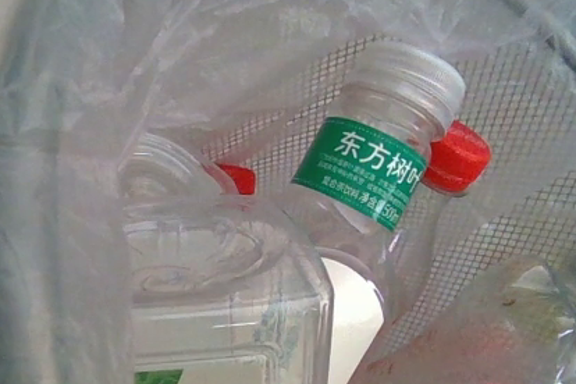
Passing an item from the spot of the red cap located at (x=461, y=155) to the spot of the white-green label located at (x=355, y=164), which image direction does it move: left or right?
(a) left (b) right
Answer: a
To grab the white-green label located at (x=355, y=164) from the side while staying clear of the red cap located at (x=461, y=155), approach from its left or right side, camera's view?
(a) right (b) left
Answer: b
